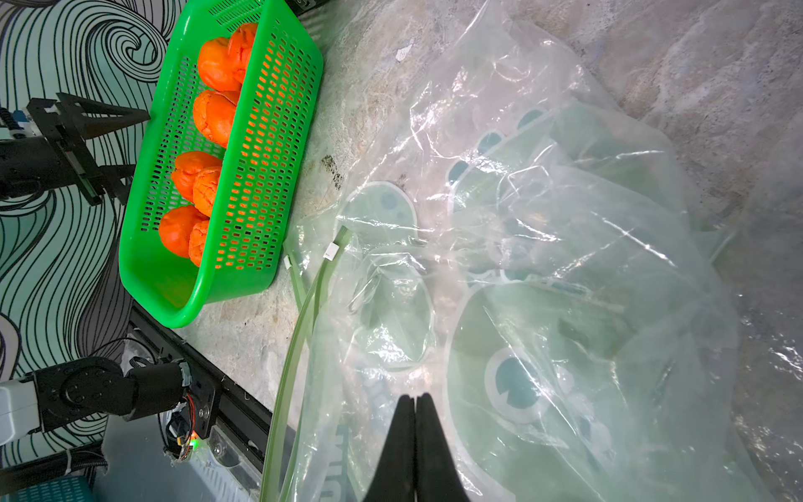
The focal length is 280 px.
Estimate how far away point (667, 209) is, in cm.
16.2
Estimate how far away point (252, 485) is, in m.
0.323
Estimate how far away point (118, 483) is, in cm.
49.1
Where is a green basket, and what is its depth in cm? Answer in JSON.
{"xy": [168, 285], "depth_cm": 36.8}
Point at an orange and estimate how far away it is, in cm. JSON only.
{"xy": [193, 161], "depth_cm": 36.4}
